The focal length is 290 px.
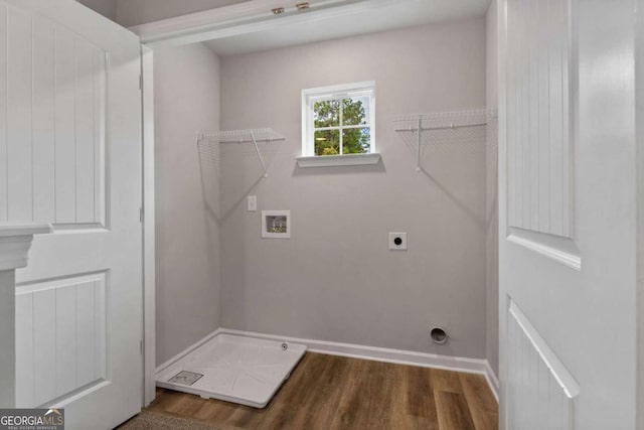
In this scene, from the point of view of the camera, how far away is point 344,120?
239cm

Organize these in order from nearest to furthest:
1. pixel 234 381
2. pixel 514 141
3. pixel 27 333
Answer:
1. pixel 514 141
2. pixel 27 333
3. pixel 234 381

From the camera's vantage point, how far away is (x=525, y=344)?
691mm

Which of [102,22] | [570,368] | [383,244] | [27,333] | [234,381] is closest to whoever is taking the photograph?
[570,368]

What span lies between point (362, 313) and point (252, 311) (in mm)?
976

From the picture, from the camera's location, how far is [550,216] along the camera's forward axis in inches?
20.7

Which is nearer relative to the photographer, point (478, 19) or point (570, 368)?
point (570, 368)

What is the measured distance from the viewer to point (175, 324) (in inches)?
83.1

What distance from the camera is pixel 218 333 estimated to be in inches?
101

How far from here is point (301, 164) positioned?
237 centimetres

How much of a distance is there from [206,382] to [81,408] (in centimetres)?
69

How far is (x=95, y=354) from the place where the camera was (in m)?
1.38

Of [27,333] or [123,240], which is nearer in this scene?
[27,333]

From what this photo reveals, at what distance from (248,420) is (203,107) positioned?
227 centimetres

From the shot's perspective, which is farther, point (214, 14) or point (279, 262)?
point (279, 262)

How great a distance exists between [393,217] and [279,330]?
1.36 metres

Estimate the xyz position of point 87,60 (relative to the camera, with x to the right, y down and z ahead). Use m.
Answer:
(-1.10, -0.72, 1.33)

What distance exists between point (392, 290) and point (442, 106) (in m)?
1.42

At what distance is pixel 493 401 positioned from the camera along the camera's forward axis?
1711 millimetres

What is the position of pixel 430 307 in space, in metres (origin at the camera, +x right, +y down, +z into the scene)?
(0.81, 0.69, 2.13)

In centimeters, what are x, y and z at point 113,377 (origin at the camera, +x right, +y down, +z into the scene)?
(-105, 82, 144)

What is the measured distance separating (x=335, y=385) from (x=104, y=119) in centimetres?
202

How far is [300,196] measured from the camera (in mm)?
2387
